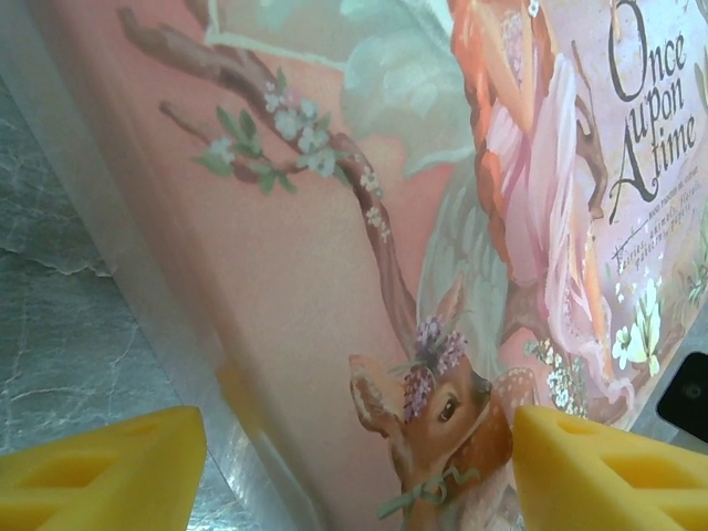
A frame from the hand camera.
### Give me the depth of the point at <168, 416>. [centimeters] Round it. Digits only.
8

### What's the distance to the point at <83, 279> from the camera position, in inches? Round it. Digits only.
5

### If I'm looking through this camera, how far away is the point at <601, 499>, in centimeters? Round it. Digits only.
6

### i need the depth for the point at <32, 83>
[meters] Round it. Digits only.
0.11

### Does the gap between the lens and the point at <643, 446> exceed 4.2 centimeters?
yes

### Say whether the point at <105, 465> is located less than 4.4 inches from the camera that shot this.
yes

